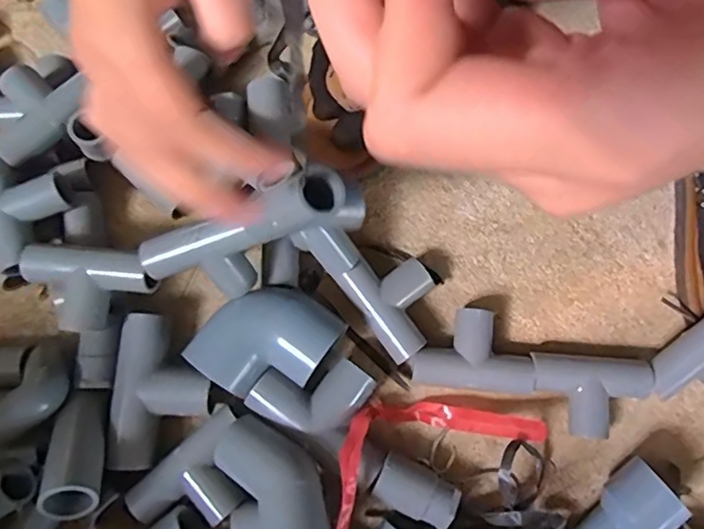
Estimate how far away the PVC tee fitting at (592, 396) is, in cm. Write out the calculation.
Edges: (535, 383), (651, 391)
Physical size ≈ 8.5 cm
Apparent size = √((651 − 535)² + (391 − 383)²) = 116 px
Focal length ≈ 570 px
Depth = focal length × physical size / apparent size = 570 × 8.5 / 116 = 41.8 cm
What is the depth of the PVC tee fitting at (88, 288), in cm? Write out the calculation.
Edges: (27, 281), (155, 281)
Physical size ≈ 8.8 cm
Apparent size = 155 − 27 = 128 px
Depth = focal length × physical size / apparent size = 570 × 8.8 / 128 = 39.2 cm
